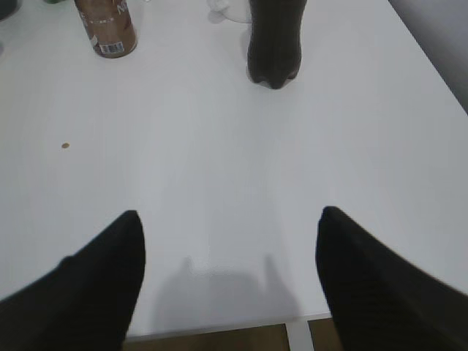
Operator: Across and up/down, how far is the dark bottle located at (274, 41) from where the TCP is pointing? Answer in a sentence.
Robot: You'd go 4.6 cm to the right and 3.6 cm up.
Operator: How far ahead of your fingertips is the dark bottle located at (274, 41), counting only the way the gripper faces? Tell me briefly.
Robot: Approximately 26.4 cm.
